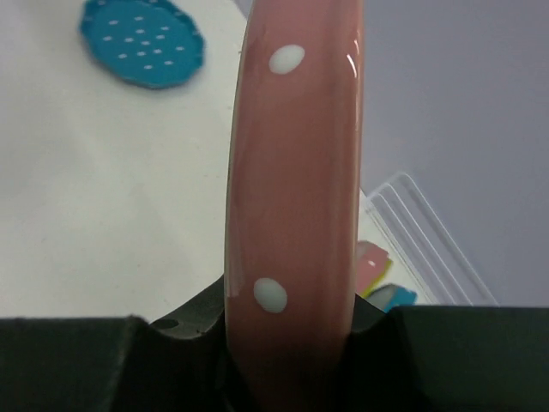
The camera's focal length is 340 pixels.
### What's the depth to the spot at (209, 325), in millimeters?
75

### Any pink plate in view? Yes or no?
yes

